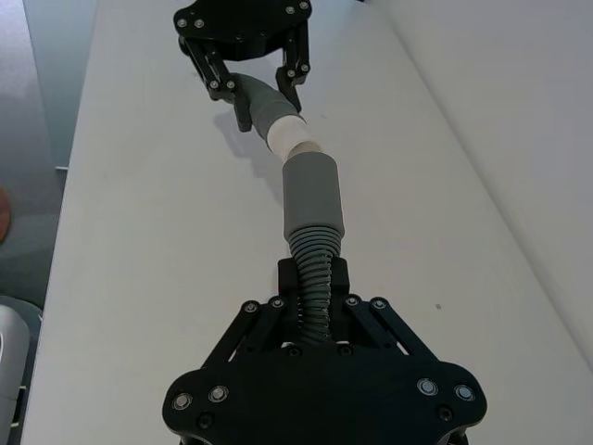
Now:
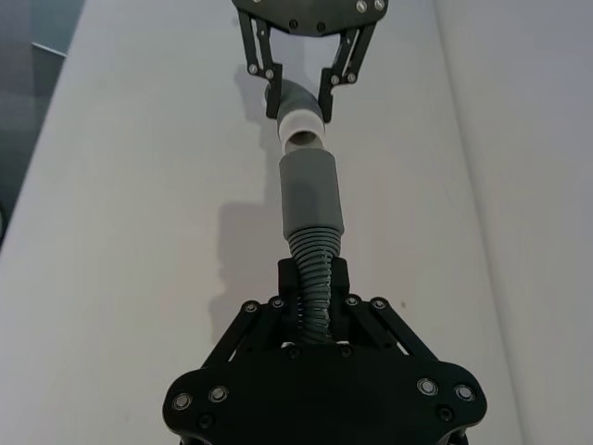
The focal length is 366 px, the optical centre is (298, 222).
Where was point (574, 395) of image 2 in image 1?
out of view
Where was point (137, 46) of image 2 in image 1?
[127, 127]
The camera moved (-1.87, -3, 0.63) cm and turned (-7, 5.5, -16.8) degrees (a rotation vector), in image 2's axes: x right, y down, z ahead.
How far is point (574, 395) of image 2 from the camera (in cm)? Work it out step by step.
In image 1: out of view, so can't triangulate
Depth by eye ≈ 36.0 cm
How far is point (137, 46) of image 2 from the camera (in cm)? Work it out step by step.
In image 1: (127, 127)
Lens distortion: small
Corrected for the turn = (127, 127) rotated by (7, -5.5, 16.8) degrees = (118, 16)
Parallax in y = 16 - 46 = -30 px
Pixels from centre = 16 - 222 = -206 px
Depth = (focal length * move down - pixels from centre * move ahead) / parallax = (366 * (-3) - (-206) * 0.63) / (-30) = (-1098 - (-129.78)) / (-30) = -968.22 / (-30) = 32.3 cm
